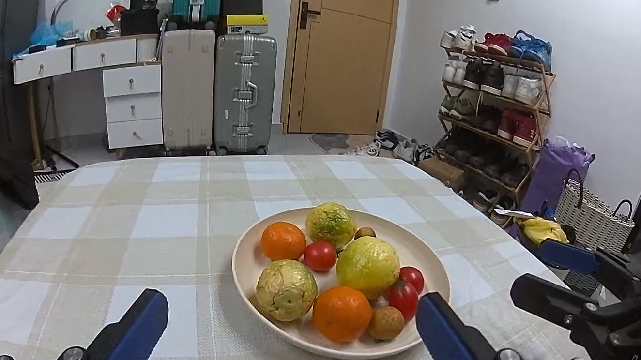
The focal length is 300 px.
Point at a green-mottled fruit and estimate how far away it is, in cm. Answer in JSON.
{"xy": [286, 290], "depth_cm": 23.0}
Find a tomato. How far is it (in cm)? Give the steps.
Position in the image: (318, 254)
Edges: (320, 241), (320, 272)
Size in the image = 272 - 241 = 31 px
Real size ~ 3.3 cm
Depth = focal length * real size / size in the image = 300 * 3.3 / 31 = 31.9 cm
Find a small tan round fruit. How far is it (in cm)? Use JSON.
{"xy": [386, 326], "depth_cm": 23.1}
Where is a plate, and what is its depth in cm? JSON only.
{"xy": [249, 261], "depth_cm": 31.5}
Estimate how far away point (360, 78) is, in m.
2.748
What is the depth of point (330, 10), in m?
2.311
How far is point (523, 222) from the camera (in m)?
0.818
